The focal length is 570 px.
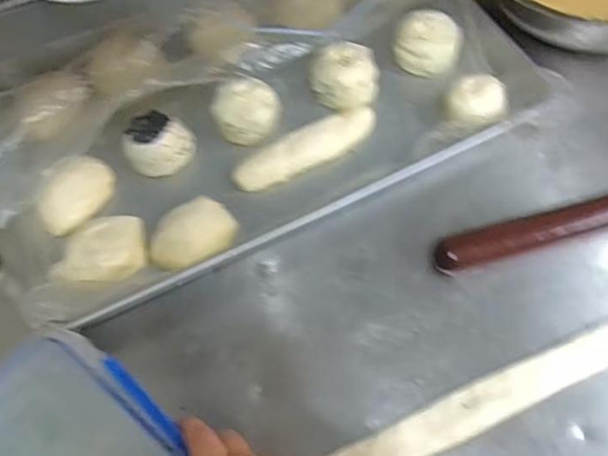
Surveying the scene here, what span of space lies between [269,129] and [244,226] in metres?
0.127

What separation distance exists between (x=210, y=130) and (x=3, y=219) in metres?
0.252

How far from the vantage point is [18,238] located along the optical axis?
61.8cm

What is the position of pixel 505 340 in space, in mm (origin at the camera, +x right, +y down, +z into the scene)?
(198, 110, 551)

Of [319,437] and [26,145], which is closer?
[319,437]

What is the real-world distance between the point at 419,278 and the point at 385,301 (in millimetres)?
43

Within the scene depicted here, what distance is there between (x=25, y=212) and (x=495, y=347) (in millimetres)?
510

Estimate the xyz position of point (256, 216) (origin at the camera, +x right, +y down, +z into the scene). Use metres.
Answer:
(-0.052, -0.013, 0.631)

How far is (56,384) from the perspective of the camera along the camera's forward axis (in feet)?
1.615

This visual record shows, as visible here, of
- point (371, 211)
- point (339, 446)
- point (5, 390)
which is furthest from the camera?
point (371, 211)

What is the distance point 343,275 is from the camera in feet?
1.955

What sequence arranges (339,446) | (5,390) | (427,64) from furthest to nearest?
(427,64), (339,446), (5,390)

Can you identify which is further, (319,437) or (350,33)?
(350,33)

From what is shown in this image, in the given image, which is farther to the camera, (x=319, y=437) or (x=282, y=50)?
(x=282, y=50)

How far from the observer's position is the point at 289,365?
1.824 feet

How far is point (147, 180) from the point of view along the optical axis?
0.682 meters

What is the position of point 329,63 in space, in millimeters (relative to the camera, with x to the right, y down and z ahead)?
(30, -194, 668)

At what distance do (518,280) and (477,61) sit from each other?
297 millimetres

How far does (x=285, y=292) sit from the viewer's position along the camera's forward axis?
58.5 centimetres

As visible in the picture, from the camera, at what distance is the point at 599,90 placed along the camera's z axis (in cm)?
70.4

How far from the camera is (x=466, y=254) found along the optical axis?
571 mm

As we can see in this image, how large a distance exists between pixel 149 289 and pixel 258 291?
0.107 m

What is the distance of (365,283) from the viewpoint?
58.8cm
